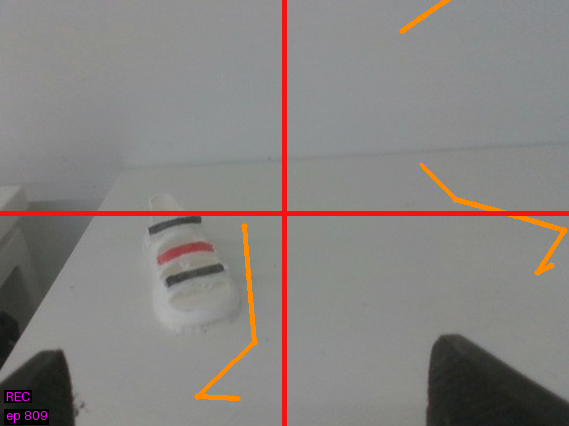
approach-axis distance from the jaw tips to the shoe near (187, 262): 0.277 meters.
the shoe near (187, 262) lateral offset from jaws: Left 0.037 meters.
